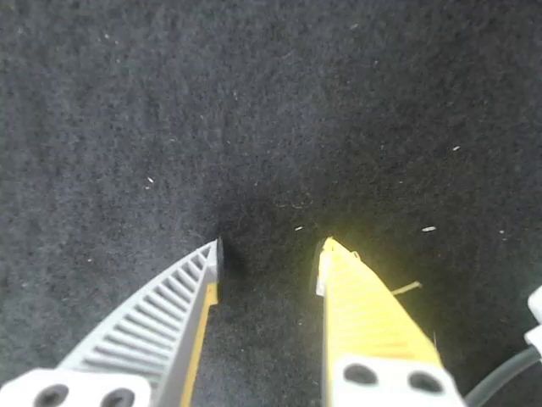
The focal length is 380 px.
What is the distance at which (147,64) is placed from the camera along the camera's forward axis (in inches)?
4.14

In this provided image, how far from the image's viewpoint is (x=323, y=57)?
0.106 m

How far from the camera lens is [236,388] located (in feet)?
0.417

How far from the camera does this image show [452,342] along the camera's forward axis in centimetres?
12.5

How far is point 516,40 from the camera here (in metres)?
0.105

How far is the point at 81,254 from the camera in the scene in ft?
0.383

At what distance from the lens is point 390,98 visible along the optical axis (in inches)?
4.26

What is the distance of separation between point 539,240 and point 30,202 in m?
0.153

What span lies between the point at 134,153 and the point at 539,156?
118mm

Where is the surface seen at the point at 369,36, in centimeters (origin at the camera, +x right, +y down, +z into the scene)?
(2.9, -4.4, 10.4)

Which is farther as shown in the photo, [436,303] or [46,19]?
[436,303]

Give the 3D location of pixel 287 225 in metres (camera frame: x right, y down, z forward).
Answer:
(0.008, 0.009, 0.116)

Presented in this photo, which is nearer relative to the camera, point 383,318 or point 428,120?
point 383,318

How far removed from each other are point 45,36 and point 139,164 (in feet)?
0.135

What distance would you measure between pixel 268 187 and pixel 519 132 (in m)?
0.074

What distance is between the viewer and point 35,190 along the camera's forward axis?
0.112 m

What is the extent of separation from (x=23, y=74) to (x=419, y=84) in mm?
109

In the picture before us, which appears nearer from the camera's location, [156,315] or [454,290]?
[156,315]

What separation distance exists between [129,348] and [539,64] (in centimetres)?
12.7

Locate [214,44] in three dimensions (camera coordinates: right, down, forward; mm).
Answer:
(-13, -41, 104)

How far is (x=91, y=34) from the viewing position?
0.103 m
